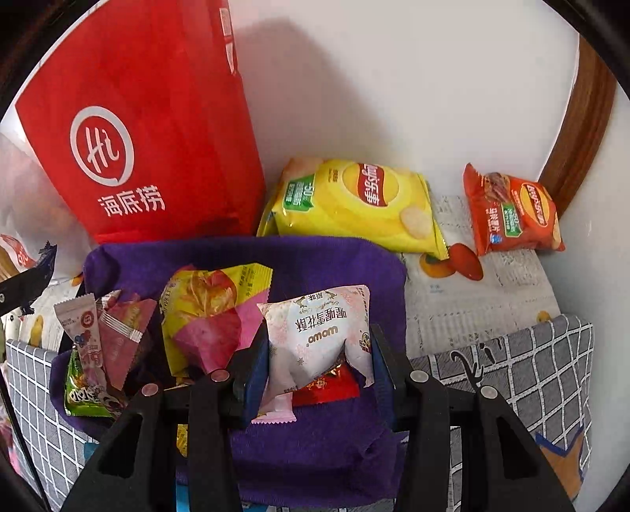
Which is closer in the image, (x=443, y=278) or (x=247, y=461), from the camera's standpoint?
(x=247, y=461)

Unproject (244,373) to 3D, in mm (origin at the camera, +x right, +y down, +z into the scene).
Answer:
(-27, 38, 78)

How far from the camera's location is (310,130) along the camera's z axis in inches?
9.68

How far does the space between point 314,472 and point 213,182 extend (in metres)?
0.224

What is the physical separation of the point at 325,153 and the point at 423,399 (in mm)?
274

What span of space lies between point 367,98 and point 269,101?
107 mm

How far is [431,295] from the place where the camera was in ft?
0.704

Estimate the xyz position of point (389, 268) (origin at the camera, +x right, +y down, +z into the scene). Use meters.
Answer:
(0.057, 0.001, 0.195)

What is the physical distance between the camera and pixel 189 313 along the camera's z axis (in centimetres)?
13.7

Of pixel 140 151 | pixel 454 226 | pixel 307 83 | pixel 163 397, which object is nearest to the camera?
pixel 163 397

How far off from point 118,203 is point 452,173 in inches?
15.92

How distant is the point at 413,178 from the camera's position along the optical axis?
0.822 ft

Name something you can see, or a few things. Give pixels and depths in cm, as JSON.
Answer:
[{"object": "purple cloth", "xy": [315, 445], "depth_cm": 13.9}, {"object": "white-pink pastry pack", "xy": [319, 335], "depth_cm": 10.0}]

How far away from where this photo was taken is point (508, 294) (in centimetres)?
21.4

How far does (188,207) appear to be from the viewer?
18.0cm

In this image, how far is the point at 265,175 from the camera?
287mm

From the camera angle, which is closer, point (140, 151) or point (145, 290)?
point (140, 151)

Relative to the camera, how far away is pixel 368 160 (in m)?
0.277
